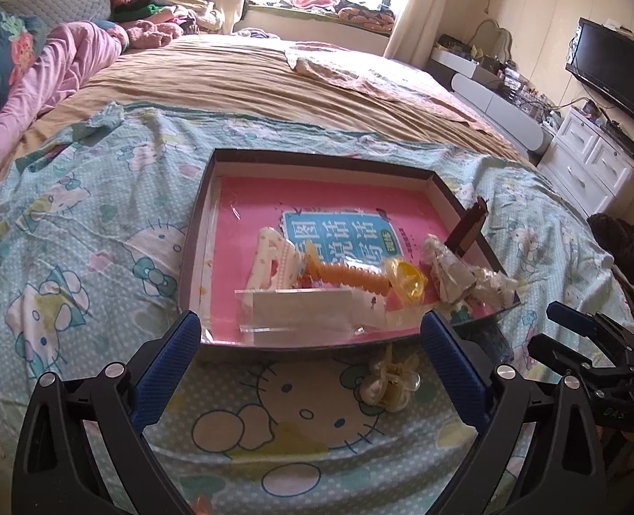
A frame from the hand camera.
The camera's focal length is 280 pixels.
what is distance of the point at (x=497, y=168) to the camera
roughly 54.1 centimeters
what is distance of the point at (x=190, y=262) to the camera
roughly 18.8 centimeters
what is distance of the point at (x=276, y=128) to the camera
roughly 41.9 centimeters
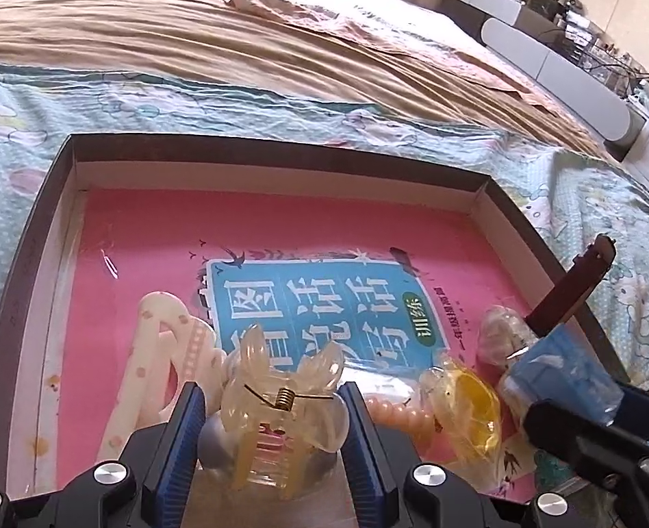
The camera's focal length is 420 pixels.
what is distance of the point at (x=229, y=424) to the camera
roughly 9.5 centimeters
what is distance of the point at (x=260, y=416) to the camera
roughly 9.4 centimeters
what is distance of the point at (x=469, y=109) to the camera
roughly 56.1 centimeters
